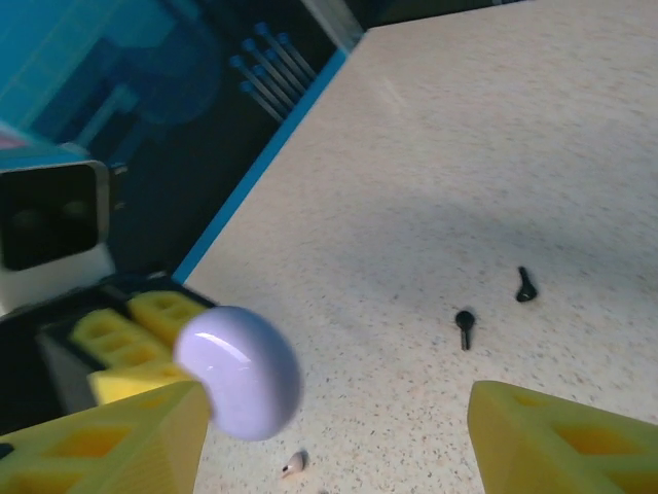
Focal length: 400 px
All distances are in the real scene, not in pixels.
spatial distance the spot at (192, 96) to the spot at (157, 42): 4 inches
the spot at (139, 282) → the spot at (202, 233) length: 23 inches
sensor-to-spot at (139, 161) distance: 26 inches
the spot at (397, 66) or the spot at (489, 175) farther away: The spot at (397, 66)
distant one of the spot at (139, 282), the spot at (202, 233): The spot at (202, 233)
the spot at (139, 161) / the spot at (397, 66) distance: 17 inches
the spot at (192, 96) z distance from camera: 27 inches
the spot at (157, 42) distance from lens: 24 inches
